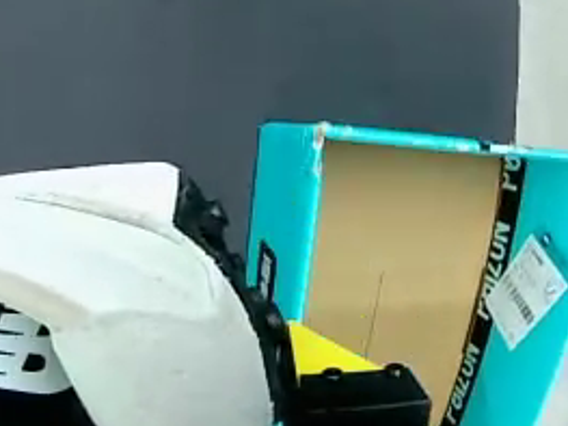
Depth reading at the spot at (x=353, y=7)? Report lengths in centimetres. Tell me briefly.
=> Its depth is about 40.1 centimeters.
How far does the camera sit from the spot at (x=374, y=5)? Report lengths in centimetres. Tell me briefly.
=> It's roughly 40.7 centimeters from the lens.
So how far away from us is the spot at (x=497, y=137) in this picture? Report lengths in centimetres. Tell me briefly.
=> Depth: 47.4 centimeters.
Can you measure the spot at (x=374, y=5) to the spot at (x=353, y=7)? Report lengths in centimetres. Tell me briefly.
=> They're about 2.4 centimeters apart.
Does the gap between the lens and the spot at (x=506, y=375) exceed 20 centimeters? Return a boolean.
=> true
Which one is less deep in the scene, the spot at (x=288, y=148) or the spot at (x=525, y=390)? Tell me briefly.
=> The spot at (x=288, y=148) is closer.
